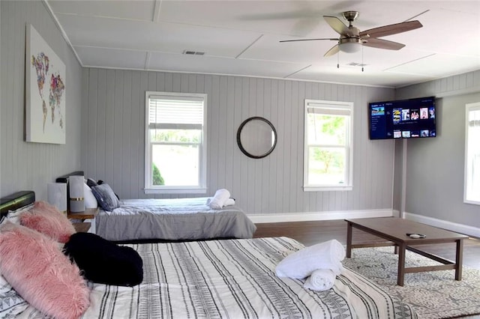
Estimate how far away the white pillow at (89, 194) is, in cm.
402.0
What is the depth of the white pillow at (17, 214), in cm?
204.5
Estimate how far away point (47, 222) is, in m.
2.158
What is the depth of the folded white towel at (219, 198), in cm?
477.3
